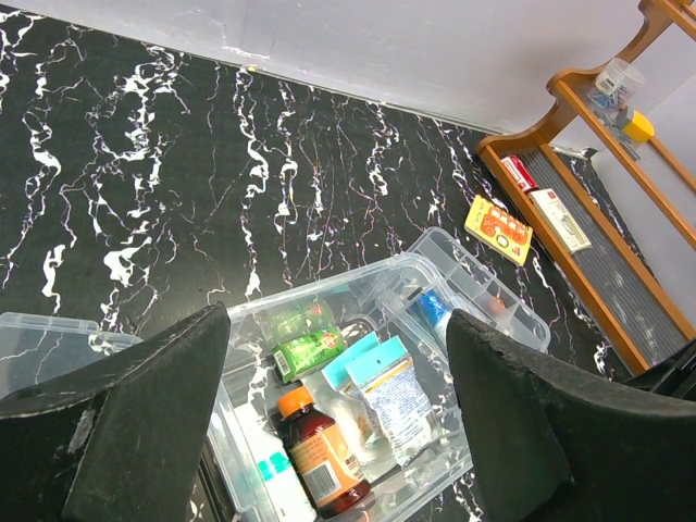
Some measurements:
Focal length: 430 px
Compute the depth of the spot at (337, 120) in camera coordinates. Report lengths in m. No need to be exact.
Approximately 0.63 m.

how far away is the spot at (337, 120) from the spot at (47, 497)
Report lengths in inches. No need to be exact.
They're about 25 in apart.

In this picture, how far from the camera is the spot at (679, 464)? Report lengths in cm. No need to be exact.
Depth: 5 cm.

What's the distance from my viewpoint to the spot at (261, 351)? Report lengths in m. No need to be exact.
Maybe 0.39 m.

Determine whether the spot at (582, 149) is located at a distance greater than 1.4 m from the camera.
No

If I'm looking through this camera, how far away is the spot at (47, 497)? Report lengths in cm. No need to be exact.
About 6 cm.

